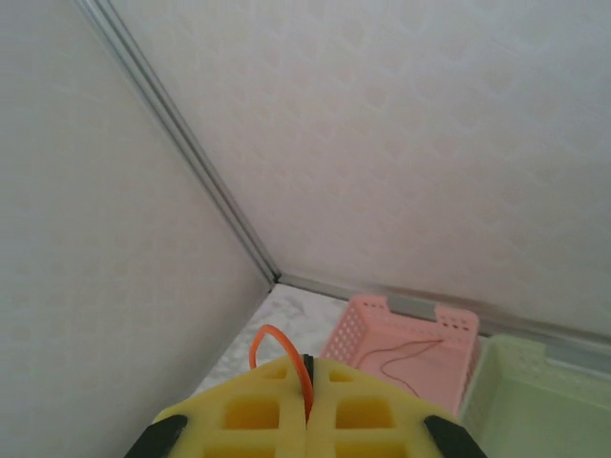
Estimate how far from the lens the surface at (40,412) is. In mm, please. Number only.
598
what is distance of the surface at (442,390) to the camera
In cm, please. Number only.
54.2
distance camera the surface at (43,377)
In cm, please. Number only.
59.5
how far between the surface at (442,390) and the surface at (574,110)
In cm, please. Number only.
40.2
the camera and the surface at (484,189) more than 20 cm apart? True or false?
True.
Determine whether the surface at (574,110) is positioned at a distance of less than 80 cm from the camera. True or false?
True.
